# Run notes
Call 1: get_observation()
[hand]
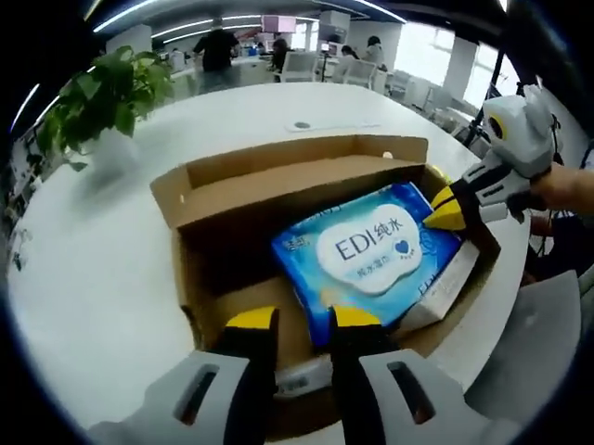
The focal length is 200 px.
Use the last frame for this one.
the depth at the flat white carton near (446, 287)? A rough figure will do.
135 millimetres
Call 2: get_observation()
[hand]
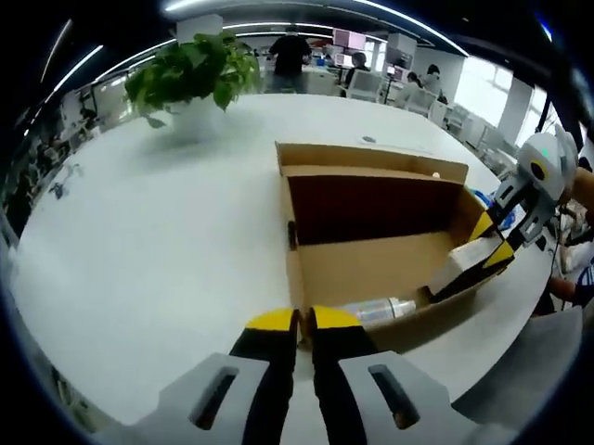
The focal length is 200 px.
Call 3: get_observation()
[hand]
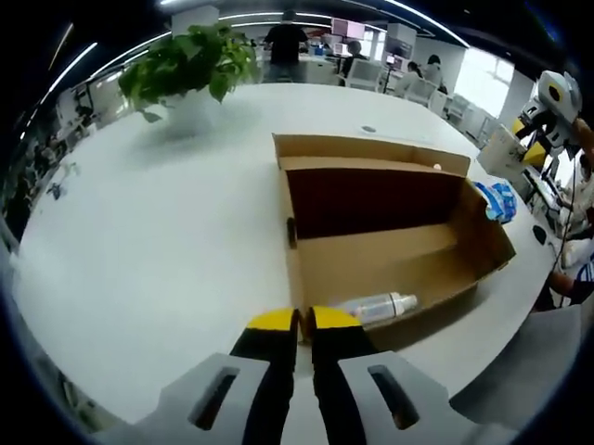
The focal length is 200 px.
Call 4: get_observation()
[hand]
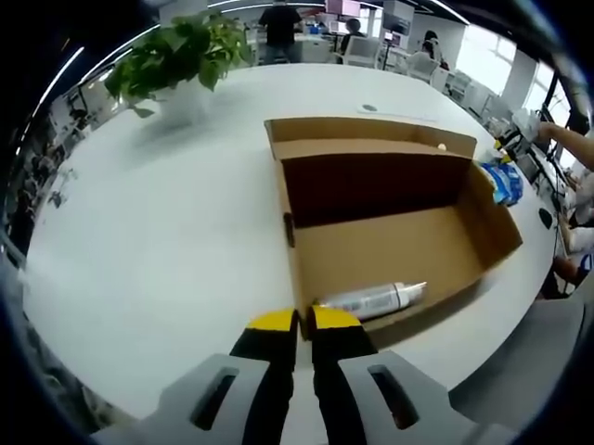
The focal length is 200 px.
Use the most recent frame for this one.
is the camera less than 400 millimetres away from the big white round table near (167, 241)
Yes
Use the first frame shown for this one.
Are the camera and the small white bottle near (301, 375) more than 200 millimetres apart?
No
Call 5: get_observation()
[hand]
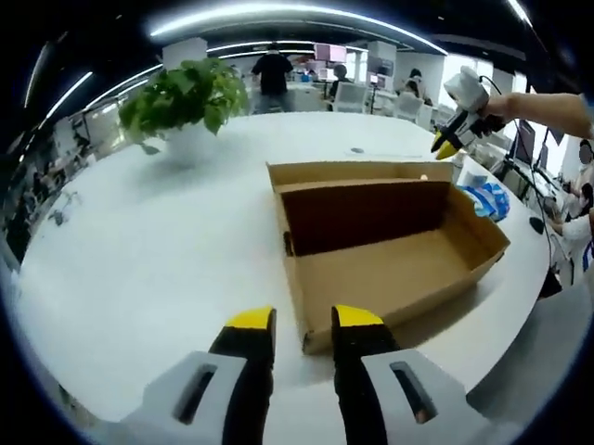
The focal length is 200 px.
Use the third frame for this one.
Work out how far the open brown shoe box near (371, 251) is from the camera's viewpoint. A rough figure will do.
239 millimetres
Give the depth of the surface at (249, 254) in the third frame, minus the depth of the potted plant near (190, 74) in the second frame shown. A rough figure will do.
-44 millimetres
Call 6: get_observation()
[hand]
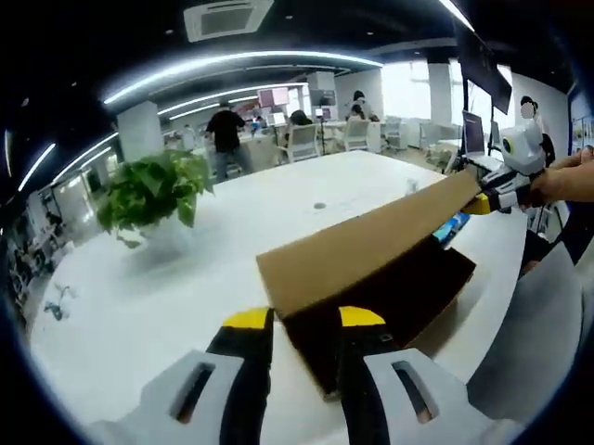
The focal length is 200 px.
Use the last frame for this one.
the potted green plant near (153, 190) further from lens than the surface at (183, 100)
No
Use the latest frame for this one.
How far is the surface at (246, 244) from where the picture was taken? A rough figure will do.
494 millimetres
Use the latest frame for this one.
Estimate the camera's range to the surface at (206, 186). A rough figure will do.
534 millimetres
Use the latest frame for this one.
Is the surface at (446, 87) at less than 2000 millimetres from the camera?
No
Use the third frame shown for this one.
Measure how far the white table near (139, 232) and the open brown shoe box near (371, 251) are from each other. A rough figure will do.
345 millimetres
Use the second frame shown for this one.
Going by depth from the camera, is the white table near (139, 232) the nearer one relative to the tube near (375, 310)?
No
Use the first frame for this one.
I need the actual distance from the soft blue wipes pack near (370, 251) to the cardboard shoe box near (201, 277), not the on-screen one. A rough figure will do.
146 millimetres
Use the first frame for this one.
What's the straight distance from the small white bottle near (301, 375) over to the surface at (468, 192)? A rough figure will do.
227 millimetres
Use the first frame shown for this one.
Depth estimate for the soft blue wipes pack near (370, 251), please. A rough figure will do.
162 millimetres
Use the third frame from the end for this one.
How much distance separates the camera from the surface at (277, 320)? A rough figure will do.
91 millimetres
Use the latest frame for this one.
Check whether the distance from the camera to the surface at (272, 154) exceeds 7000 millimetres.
No
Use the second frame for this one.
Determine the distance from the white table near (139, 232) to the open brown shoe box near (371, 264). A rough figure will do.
353 millimetres
